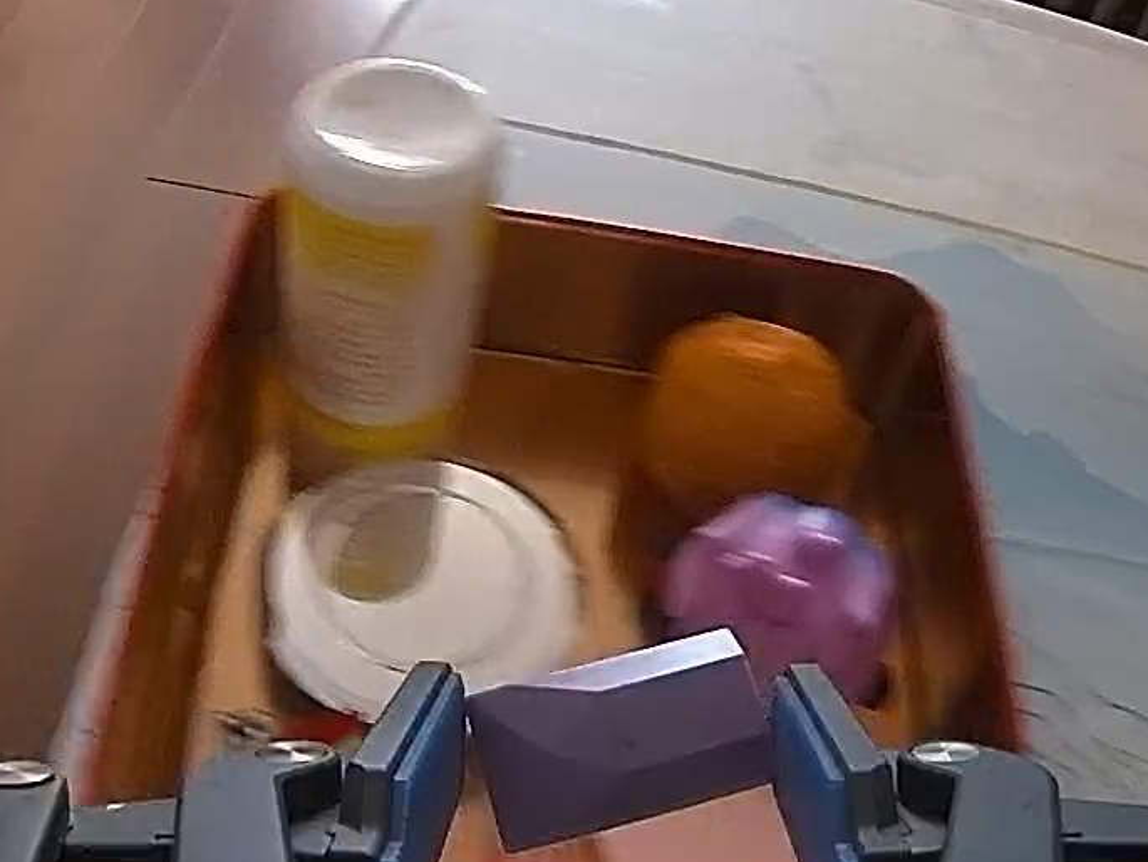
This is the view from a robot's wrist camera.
the yellow-white bottle or the orange ball nearer to camera -> yellow-white bottle
The yellow-white bottle: how wide in inches? -> 1.8
